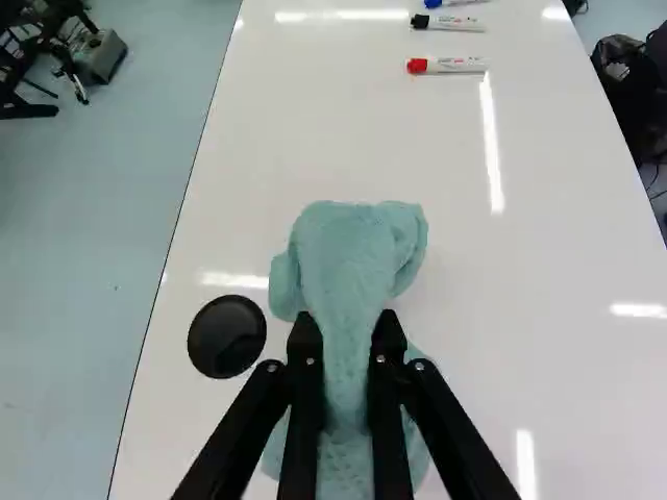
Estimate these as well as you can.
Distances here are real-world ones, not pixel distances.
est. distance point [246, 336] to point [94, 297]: 133.5 centimetres.
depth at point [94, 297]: 111.6 centimetres.
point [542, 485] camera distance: 21.5 centimetres.
